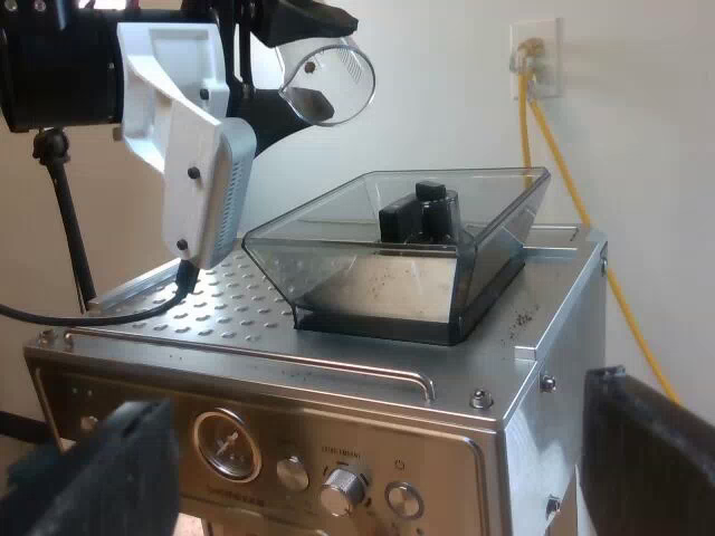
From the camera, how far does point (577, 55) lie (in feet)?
3.423

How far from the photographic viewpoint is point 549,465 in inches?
13.79

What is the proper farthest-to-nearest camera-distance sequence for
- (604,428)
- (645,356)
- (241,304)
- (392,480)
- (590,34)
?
(645,356), (590,34), (241,304), (392,480), (604,428)

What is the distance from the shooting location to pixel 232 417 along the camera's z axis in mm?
339

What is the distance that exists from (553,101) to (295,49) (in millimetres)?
787

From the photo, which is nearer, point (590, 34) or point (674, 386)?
point (590, 34)

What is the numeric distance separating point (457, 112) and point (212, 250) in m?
0.884

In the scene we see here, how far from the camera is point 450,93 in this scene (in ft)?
3.754

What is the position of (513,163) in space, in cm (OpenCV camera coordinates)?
(24.2, -19.5, 113.9)

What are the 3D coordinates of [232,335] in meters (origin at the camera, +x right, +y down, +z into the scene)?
(-0.076, 0.031, 0.386)

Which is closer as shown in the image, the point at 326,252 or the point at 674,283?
the point at 326,252

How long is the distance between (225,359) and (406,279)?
10.4cm

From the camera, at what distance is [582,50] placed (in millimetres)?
1037

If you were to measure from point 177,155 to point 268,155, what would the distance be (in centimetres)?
104.8

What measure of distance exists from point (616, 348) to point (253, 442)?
0.965 meters

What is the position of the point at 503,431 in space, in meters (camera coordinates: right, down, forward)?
(0.055, 0.061, 0.278)

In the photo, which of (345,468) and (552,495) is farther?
(552,495)

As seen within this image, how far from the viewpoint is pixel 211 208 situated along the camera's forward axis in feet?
1.064

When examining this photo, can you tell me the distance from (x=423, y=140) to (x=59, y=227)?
0.985 m

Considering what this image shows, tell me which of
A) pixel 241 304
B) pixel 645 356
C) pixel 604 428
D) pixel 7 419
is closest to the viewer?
pixel 604 428

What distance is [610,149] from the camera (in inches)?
41.97

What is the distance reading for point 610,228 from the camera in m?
1.110

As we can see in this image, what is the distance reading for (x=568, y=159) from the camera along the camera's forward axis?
3.611 ft
